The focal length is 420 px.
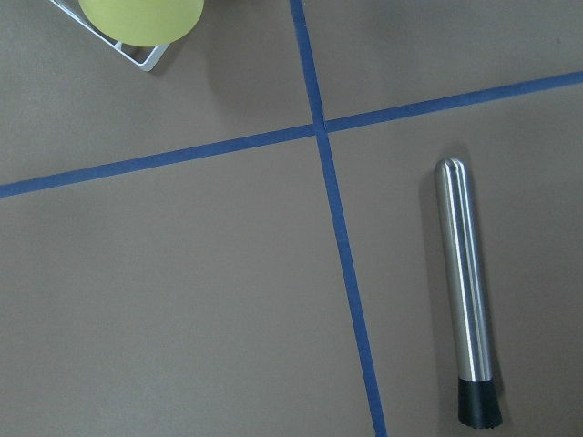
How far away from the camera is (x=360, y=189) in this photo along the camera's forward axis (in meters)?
0.346

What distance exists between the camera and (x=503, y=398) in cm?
35.0

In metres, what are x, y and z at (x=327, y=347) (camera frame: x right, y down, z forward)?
(0.029, 0.104, 0.349)

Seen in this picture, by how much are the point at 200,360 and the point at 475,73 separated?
32.5 centimetres

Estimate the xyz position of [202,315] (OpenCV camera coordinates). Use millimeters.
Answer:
(-73, 78, 348)

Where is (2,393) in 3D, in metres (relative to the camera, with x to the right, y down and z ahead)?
(-0.240, 0.143, 0.348)

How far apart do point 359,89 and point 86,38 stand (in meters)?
0.225

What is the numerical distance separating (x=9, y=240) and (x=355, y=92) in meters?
0.308

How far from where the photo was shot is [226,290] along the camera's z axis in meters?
0.347

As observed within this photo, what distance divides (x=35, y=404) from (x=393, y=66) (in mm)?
405

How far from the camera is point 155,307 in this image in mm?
347

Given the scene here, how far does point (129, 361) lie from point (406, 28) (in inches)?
13.94

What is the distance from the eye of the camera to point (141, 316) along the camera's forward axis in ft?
1.140

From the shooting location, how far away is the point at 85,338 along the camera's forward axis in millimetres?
347

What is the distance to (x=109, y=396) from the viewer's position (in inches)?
13.72

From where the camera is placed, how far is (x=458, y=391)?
34.0 centimetres

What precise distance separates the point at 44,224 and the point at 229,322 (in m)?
0.171

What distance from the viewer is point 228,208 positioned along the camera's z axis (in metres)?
0.346
